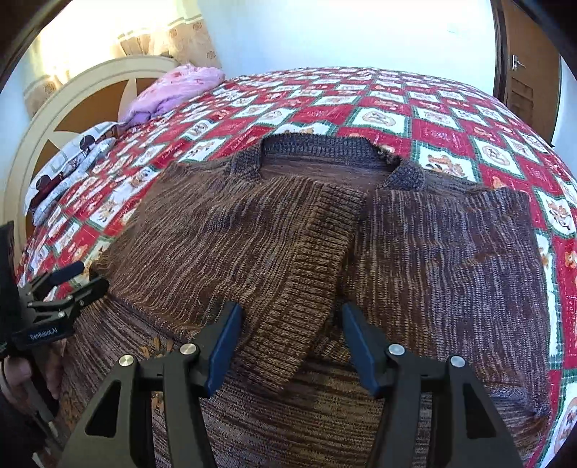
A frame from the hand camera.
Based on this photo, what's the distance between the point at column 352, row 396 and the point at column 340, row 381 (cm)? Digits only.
1.1
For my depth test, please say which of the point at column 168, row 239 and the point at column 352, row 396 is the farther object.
point at column 168, row 239
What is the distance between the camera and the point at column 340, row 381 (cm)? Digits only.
9.2
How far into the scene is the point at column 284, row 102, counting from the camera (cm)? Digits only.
40.7
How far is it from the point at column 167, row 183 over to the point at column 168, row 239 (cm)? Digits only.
10.8
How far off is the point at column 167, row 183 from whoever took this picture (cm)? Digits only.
23.3
